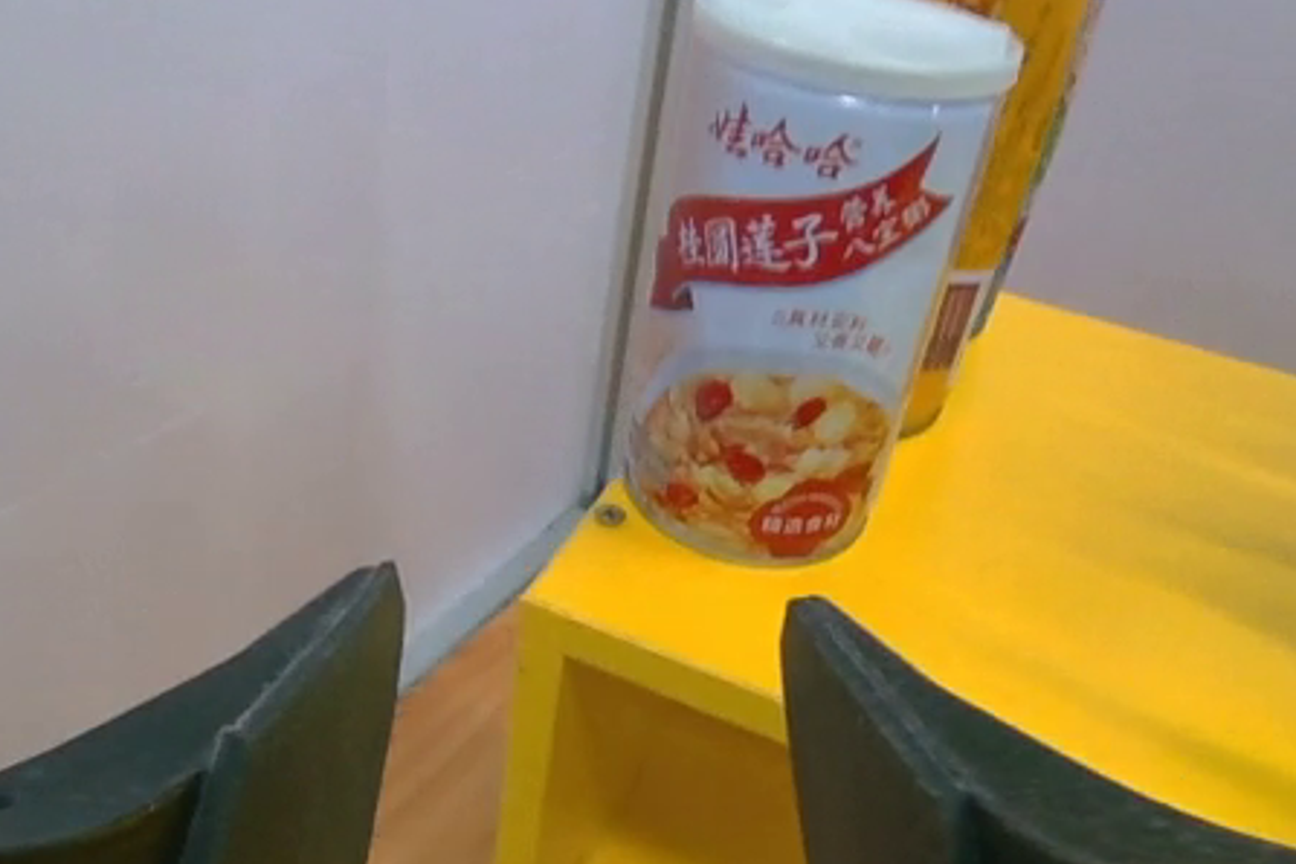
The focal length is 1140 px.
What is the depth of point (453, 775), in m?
0.637
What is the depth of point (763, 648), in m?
0.249
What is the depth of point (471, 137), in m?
0.576
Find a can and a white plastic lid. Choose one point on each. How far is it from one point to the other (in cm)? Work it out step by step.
Can: pixel (830, 123), depth ≈ 20.9 cm
White plastic lid: pixel (804, 21), depth ≈ 21.3 cm
Gap across the image ≈ 2.1 cm
Depth gap = 21.3 - 20.9 = 0.4 cm
Straight-line distance = √(gap across the image² + depth gap²) = √(2.1² + 0.4²) = 2.1 cm
